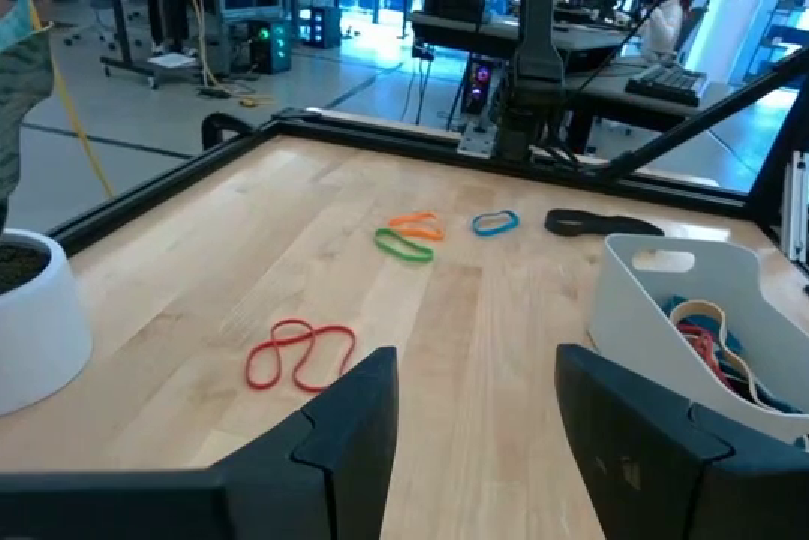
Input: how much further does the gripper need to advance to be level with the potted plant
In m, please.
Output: 0.135 meters
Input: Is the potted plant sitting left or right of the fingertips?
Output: left
